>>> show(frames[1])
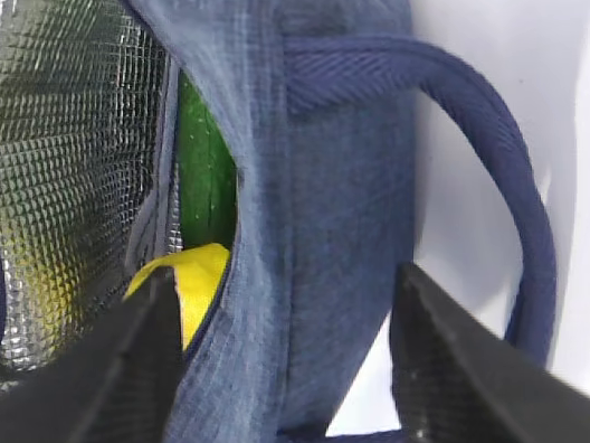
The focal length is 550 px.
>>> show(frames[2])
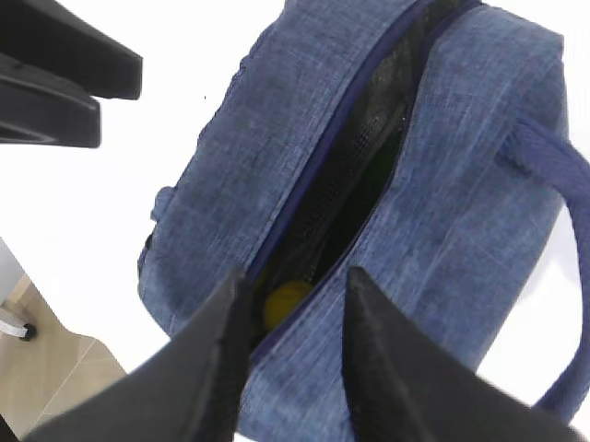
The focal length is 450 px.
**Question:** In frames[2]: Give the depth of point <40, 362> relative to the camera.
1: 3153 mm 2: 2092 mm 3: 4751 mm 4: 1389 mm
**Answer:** 4

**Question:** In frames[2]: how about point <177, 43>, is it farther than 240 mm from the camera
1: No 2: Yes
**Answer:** 2

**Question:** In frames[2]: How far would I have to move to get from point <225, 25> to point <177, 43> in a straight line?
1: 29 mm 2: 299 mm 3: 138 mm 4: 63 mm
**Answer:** 4

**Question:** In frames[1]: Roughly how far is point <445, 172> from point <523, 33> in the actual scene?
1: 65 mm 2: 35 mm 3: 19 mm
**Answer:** 1

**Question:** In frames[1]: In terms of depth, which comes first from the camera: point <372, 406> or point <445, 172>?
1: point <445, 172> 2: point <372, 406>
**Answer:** 1

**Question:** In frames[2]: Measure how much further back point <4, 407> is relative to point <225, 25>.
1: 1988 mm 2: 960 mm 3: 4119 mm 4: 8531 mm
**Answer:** 2

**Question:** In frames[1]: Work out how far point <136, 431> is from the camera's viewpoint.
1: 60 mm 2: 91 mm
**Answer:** 2

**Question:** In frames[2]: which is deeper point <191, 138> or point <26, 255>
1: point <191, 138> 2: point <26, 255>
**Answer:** 2

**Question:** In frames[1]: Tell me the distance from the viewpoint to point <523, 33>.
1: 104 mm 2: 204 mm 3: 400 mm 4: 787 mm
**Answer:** 2

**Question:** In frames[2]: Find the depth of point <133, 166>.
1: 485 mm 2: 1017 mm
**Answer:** 1

